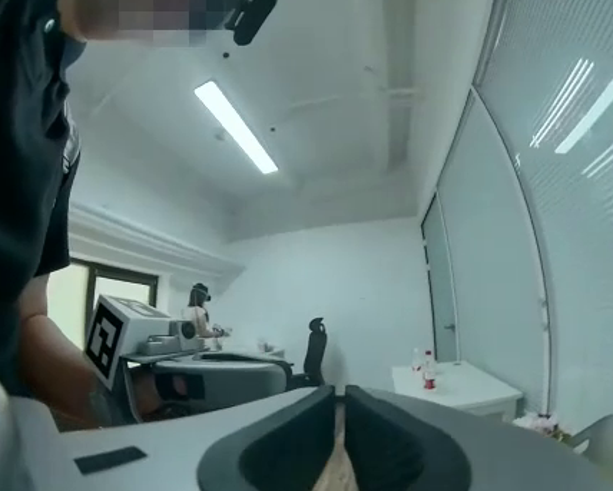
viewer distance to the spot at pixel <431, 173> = 194cm.
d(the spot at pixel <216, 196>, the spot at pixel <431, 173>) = 320cm.
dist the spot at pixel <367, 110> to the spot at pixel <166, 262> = 310cm.
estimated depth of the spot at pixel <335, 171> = 345cm.
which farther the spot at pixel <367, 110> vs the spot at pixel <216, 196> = The spot at pixel <216, 196>.
